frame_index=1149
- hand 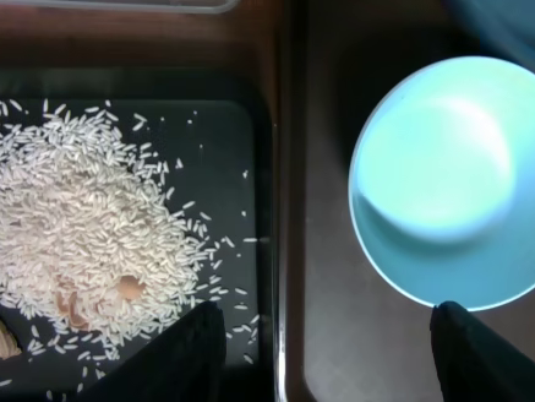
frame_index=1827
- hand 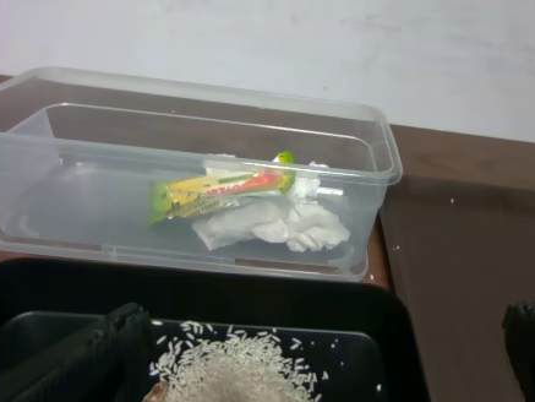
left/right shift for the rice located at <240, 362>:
0.054 metres left.
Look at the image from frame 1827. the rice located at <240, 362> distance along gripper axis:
0.103 metres.
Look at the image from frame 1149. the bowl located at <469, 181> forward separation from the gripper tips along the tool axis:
0.137 metres.
